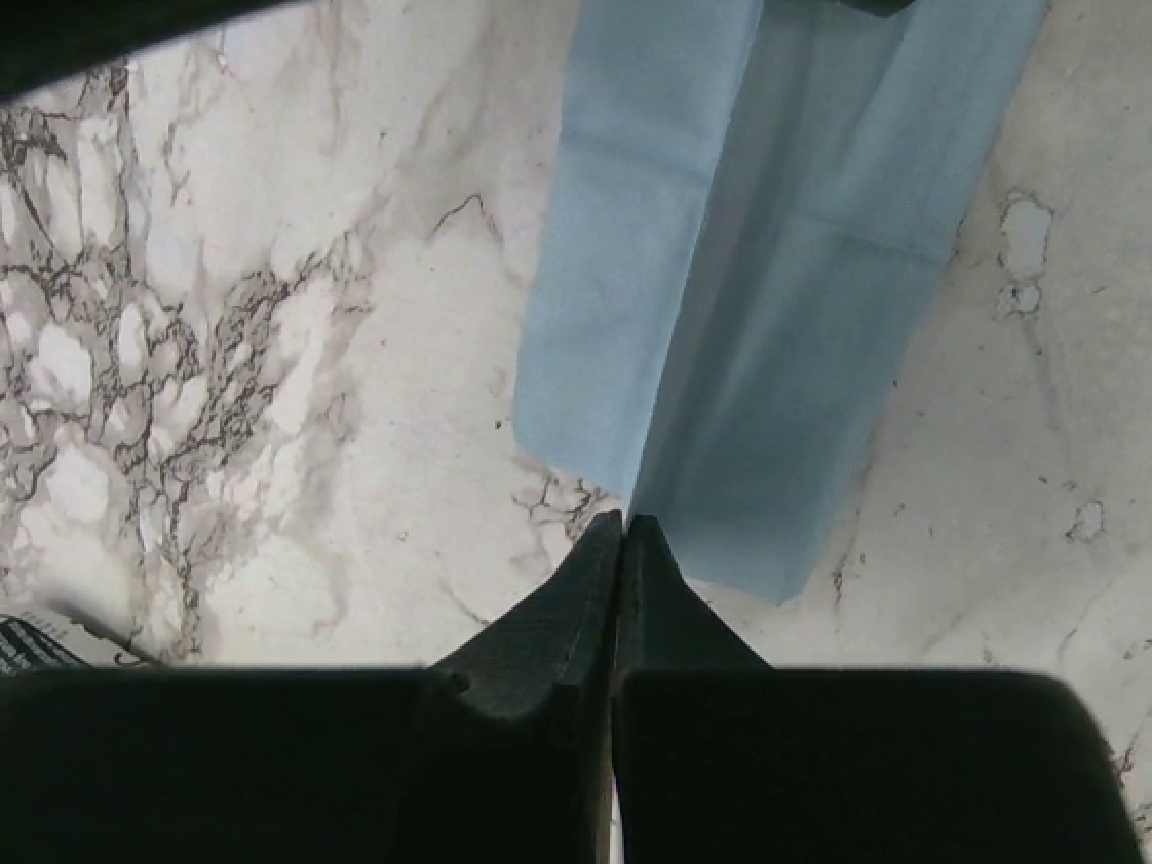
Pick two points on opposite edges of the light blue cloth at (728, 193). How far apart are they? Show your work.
Physical size ≈ 7.5 cm
Edge pixels: (564, 129), (939, 275)
Apparent size = √((939 − 564)² + (275 − 129)²) = 402 px
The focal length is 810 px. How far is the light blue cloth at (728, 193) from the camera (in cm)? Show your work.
Depth = focal length × physical size ÷ apparent size = 810 × 7.5 ÷ 402 = 15.1 cm
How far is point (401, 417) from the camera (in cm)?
19.6
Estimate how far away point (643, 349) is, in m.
0.166
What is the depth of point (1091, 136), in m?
0.125
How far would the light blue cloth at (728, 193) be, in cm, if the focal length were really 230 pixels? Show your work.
Depth = focal length × physical size ÷ apparent size = 230 × 7.5 ÷ 402 = 4.3 cm
